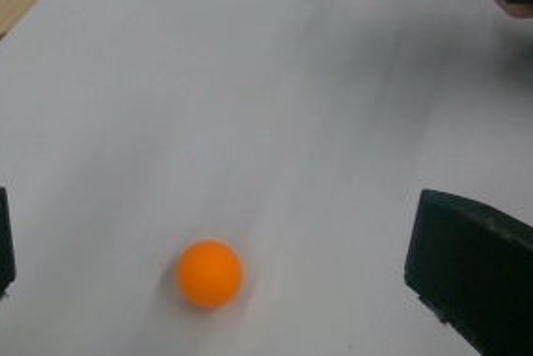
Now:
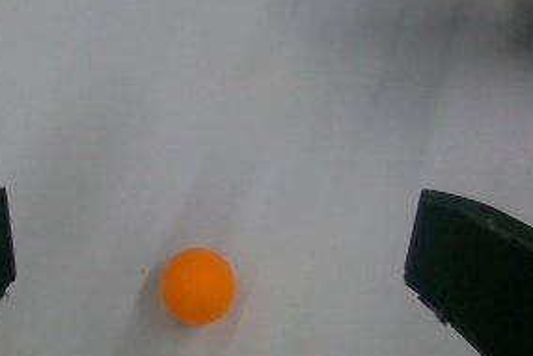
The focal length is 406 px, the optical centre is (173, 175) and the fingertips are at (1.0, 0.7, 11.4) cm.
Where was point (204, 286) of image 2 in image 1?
[213, 274]
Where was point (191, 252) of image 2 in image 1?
[201, 245]
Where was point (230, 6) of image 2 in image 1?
[243, 39]
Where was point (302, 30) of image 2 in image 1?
[308, 59]
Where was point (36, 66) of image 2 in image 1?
[72, 91]
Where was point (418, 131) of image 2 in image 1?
[413, 144]
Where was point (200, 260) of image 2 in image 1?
[210, 251]
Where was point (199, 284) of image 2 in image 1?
[209, 273]
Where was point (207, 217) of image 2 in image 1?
[219, 218]
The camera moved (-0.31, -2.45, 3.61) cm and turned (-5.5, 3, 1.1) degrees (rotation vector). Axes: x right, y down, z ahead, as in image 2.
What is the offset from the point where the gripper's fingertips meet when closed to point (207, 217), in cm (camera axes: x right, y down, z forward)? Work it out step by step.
Same point in image 1: (219, 218)
Lens distortion: small
With the camera's turn undone = (219, 218) rotated by (5.5, -3, -1.1) degrees = (198, 178)
Shift in y = 178 - 217 = -39 px
Pixels from centre = 178 - 175 = 3 px
Depth = (focal length × move down - pixels from centre × move ahead) / shift = (406 × (-2.45) - 3 × 3.61) / (-39) = (-994.7 - 10.83) / (-39) = -1005.53 / (-39) = 25.8 cm
Right of the camera = (x - centre x) × depth / focal length = (207 - 173) × 25.8 / 406 = 2.2 cm
Down from the camera = (y - centre y) × depth / focal length = (217 - 175) × 25.8 / 406 = 2.7 cm
Offset = (right, down, depth) - fingertips = (2.2, 2.7, 25.8) - (1.0, 0.7, 11.4) = (1.2, 2.0, 14.4) cm
If I closed now, would that point be between the fingertips? no
